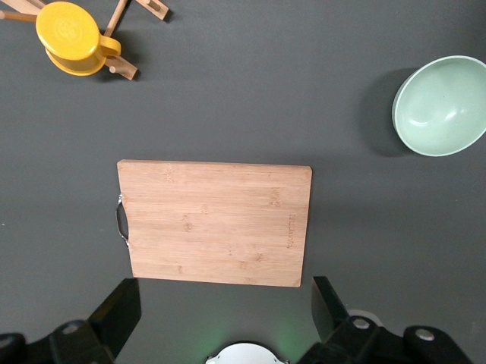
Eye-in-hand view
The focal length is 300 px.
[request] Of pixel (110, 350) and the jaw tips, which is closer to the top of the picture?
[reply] The jaw tips are nearer the top of the picture than pixel (110, 350).
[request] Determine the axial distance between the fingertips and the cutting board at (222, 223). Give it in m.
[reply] 0.361 m more.
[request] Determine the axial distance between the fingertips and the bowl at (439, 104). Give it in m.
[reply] 0.291 m more.
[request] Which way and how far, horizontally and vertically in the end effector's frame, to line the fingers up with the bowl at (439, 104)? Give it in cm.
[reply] The in-plane displacement from the gripper axis to the bowl at (439, 104) amounts to 30.2 cm to the right and 16.0 cm up.
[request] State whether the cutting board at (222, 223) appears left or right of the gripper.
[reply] Left, as far as I can tell.
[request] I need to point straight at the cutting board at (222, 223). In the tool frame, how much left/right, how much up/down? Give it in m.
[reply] The gripper should go 0.032 m to the left and 0.038 m down.
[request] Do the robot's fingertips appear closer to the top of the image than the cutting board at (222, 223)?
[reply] No.
